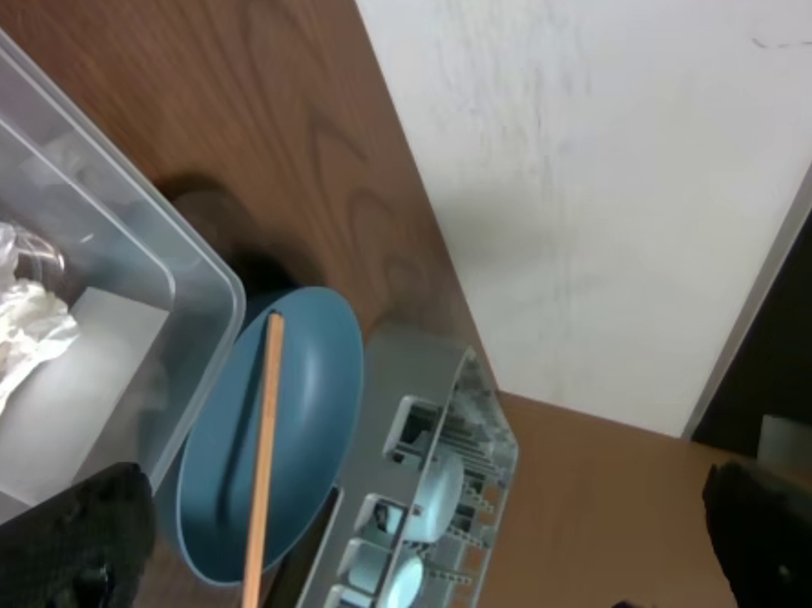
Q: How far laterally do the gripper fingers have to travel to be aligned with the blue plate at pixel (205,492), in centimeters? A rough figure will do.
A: Left by 15 centimeters.
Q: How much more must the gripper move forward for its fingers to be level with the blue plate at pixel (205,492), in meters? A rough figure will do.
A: ~0.23 meters.
